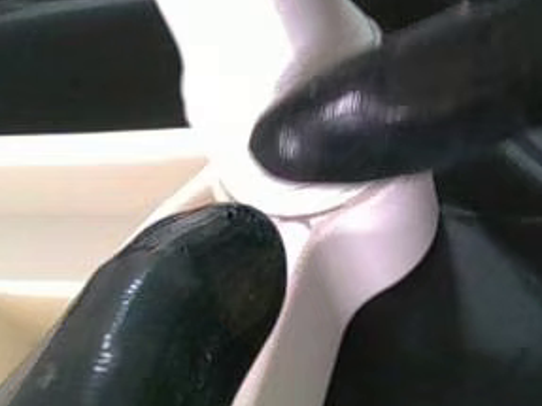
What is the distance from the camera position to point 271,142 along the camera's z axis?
148 millimetres

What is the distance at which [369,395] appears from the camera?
7.83 inches

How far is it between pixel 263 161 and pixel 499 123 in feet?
0.156

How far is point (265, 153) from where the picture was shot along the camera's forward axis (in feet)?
0.490

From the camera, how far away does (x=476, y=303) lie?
0.207m

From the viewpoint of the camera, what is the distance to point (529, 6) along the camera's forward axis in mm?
125

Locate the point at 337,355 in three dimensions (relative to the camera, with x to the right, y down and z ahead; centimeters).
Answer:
(1.8, 4.2, 21.0)

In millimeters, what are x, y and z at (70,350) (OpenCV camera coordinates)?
(-16, 12, 68)

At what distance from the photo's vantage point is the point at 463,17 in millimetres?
128

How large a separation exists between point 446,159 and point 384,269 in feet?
0.252

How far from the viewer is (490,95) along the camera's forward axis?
124 millimetres

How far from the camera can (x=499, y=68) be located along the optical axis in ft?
0.403

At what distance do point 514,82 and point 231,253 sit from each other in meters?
0.063

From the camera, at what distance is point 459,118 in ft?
0.415

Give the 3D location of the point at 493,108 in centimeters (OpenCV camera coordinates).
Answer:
(3.8, -1.6, 12.5)
